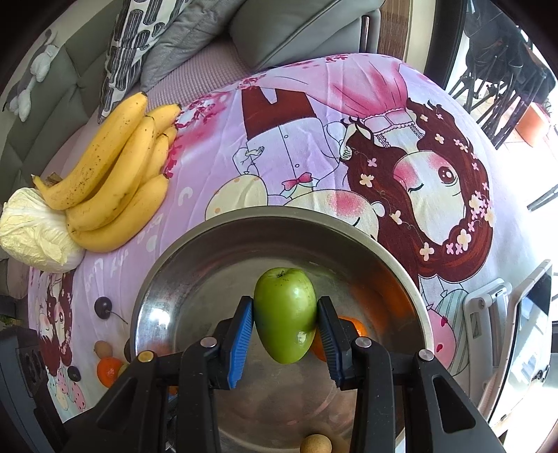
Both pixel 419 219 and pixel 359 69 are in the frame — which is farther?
pixel 359 69

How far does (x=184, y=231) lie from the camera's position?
7.32 inches

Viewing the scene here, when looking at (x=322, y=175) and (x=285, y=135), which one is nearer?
(x=322, y=175)

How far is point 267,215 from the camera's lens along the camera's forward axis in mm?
145

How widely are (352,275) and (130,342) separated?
7.68 inches

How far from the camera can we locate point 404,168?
0.160m

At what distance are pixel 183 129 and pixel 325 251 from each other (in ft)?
0.847

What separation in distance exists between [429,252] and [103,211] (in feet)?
1.013

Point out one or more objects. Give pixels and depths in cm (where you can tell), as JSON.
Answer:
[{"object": "green apple", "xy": [284, 313], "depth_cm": 10.3}, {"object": "pale cabbage", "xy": [35, 230]}]

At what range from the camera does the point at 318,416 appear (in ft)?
0.424

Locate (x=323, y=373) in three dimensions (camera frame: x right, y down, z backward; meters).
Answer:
(0.031, 0.097, -0.139)

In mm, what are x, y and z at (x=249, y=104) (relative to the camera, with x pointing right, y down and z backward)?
(-42, -179, -227)

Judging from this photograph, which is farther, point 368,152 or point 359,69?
point 359,69

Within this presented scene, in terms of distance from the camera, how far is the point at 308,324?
106mm

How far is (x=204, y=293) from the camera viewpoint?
17.2 centimetres

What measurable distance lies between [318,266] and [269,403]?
12.0 centimetres

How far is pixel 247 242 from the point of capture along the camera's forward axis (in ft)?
0.531

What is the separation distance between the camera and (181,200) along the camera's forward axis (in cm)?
20.4
